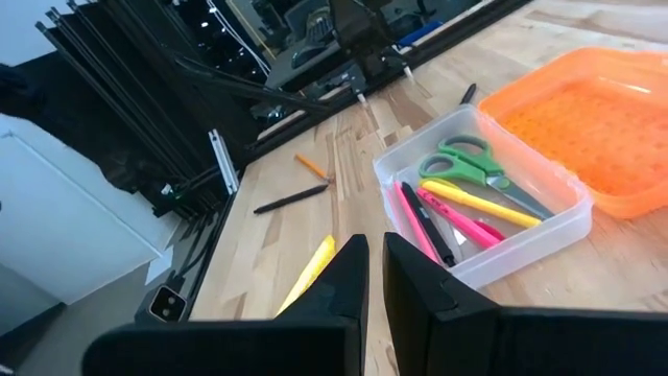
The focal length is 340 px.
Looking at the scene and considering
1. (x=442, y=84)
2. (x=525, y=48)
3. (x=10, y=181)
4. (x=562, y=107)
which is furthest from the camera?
(x=10, y=181)

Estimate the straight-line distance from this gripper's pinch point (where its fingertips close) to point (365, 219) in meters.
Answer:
0.288

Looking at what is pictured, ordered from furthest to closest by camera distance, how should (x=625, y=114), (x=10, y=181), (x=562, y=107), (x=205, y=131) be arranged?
(x=10, y=181), (x=205, y=131), (x=562, y=107), (x=625, y=114)

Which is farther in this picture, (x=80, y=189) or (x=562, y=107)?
(x=80, y=189)

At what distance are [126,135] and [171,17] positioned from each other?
1.268 meters

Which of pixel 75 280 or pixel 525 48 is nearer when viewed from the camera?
pixel 525 48

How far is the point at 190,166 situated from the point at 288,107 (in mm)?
2576

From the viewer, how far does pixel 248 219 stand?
56.3 cm

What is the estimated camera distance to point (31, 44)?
8.216 feet

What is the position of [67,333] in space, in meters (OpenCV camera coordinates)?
(-2.376, 1.249, 2.896)

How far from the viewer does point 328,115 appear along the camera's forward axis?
0.747m

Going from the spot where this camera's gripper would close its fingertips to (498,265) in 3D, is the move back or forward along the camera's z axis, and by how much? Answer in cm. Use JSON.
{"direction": "forward", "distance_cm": 12.6}

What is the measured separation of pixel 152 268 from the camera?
3.013 metres

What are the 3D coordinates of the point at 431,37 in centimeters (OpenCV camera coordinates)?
(19.9, -33.6, 74.3)

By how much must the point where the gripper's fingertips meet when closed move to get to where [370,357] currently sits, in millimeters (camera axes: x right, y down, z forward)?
(11, 112, 151)

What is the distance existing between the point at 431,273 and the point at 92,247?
3.681 meters

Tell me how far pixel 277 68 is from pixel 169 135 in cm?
202.9

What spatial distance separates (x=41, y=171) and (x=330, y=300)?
3438 mm

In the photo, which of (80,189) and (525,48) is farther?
(80,189)

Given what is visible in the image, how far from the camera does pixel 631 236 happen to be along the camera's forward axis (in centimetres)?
22.7

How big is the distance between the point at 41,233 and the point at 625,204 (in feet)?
12.429

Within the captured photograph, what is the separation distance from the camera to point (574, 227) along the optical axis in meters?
0.222

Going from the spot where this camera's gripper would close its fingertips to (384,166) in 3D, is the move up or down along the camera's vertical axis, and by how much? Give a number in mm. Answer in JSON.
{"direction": "up", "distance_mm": 46}

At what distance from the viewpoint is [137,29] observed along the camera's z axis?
0.630 m

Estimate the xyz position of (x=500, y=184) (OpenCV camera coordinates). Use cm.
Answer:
(14.5, -0.5, 30.9)

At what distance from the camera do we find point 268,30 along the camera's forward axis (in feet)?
11.242

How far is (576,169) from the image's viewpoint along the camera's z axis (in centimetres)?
28.7
